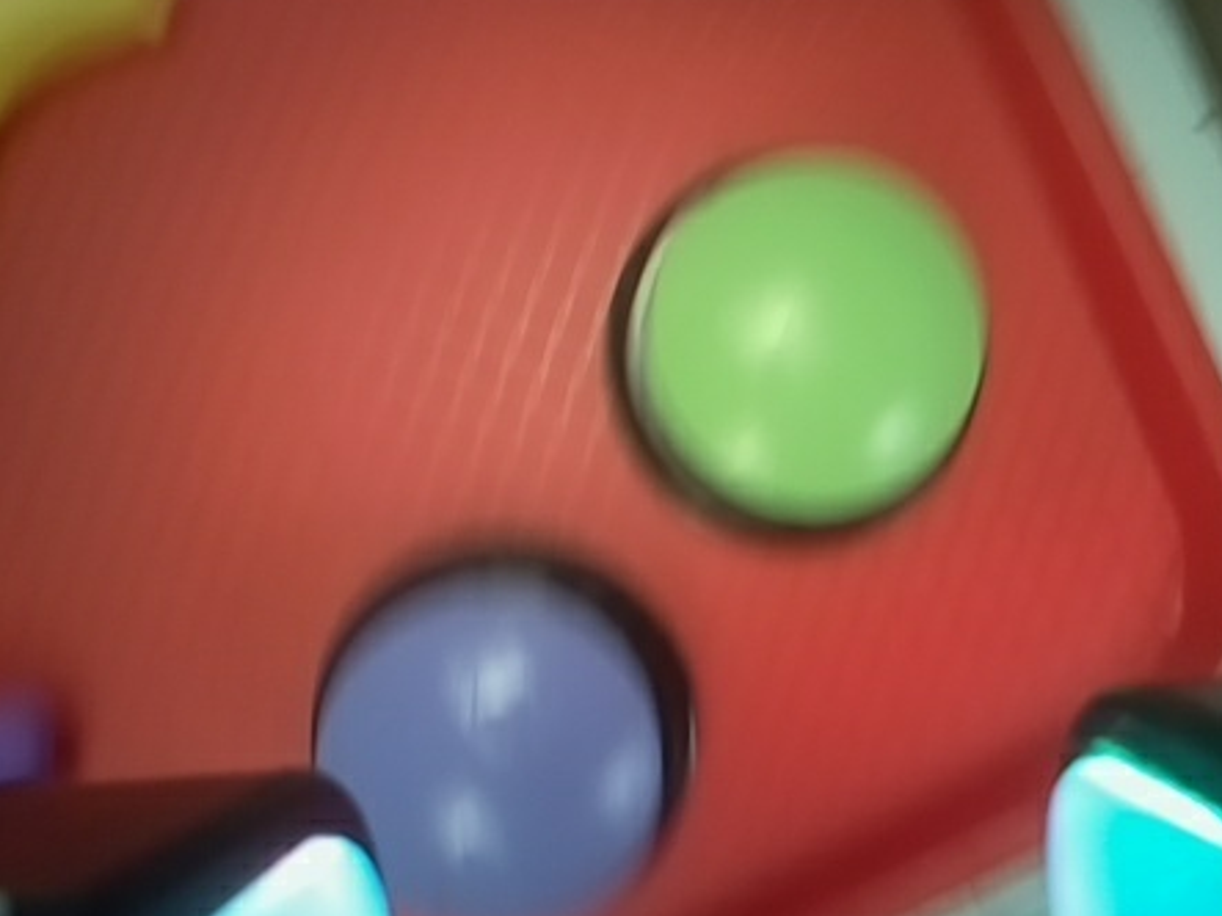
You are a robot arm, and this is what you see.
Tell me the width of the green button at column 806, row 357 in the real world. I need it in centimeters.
Approximately 7.4 cm.
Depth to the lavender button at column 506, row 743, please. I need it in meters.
Approximately 0.183 m.
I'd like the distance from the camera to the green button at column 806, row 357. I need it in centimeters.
Approximately 18.5 cm.
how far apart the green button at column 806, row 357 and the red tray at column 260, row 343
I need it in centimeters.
Approximately 12.8 cm.
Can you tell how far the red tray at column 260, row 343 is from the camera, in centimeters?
Approximately 21.0 cm.
